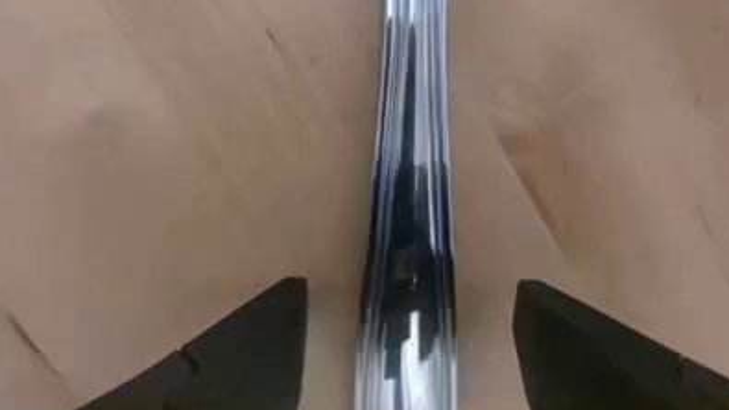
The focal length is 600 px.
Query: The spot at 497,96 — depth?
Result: ~10.6 cm
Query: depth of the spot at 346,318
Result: ~11.3 cm
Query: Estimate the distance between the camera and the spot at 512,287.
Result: ~11.4 cm
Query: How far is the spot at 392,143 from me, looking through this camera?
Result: ~10.6 cm
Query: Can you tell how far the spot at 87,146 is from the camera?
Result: ~10.4 cm
